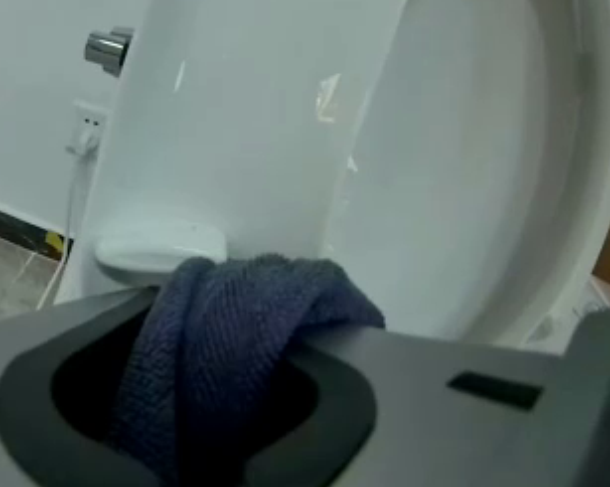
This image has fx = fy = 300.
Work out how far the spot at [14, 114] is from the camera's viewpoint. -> Around 30.8 cm
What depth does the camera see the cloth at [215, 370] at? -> Around 8.3 cm
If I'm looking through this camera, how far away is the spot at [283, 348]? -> Around 8.7 cm
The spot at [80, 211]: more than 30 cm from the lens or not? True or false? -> True
